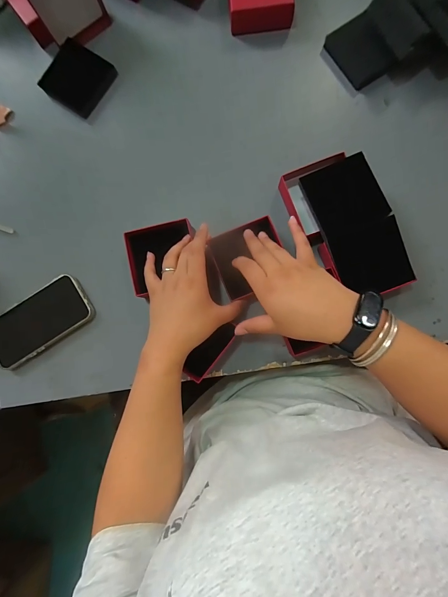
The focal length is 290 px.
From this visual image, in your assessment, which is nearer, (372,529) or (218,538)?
(372,529)

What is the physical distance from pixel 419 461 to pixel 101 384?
0.39m

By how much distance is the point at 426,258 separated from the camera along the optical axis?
1.275 feet

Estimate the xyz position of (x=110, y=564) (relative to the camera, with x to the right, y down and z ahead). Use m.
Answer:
(-0.102, 0.239, 0.261)

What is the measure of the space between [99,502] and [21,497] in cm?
95.0

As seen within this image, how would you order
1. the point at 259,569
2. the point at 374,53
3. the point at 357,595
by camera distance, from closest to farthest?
the point at 357,595 → the point at 259,569 → the point at 374,53

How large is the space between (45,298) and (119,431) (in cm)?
25.0

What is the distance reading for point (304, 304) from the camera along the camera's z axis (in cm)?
28.2

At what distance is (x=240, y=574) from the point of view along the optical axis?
187mm

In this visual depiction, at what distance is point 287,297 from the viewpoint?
0.947 ft

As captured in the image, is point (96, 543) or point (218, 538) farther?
point (96, 543)

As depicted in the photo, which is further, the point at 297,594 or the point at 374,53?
the point at 374,53

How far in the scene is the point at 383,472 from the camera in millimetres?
203

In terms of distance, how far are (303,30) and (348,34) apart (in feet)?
0.23

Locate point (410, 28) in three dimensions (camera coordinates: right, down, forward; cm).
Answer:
(22.8, -33.1, 35.5)

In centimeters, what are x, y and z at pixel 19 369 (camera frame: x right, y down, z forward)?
(-29.0, 10.0, 41.1)

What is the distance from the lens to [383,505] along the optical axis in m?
0.19

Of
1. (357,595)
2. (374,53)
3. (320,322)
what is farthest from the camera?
(374,53)

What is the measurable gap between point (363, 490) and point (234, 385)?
27.3cm

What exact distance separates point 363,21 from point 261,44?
0.14 m

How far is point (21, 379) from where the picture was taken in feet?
1.35

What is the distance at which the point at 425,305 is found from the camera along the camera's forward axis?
384 millimetres

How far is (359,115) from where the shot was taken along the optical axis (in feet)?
1.35
